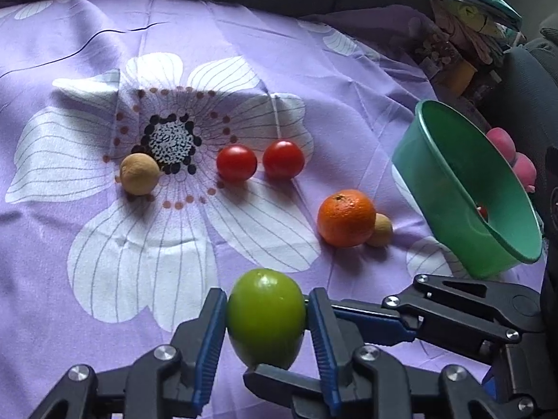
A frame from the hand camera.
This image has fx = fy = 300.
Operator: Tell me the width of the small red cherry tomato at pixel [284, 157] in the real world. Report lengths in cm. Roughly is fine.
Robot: 3 cm.
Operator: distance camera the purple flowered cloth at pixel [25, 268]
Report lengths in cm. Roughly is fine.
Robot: 11 cm.
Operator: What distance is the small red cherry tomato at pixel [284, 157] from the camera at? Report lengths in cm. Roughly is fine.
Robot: 22 cm.
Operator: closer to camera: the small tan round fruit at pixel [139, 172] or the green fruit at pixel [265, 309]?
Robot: The green fruit.
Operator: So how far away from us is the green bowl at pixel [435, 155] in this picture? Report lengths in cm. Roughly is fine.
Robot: 21 cm.
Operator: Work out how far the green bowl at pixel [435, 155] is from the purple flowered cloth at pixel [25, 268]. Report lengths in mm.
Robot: 283 mm.
